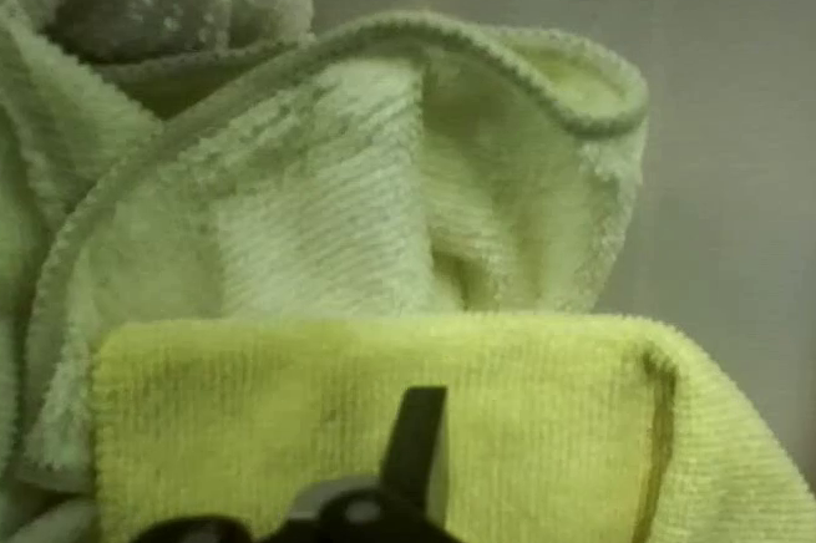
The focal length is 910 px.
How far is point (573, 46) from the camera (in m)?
0.18
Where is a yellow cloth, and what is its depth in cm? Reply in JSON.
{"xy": [622, 472], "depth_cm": 16.1}
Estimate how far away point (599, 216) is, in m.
0.17
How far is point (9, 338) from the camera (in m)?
0.16
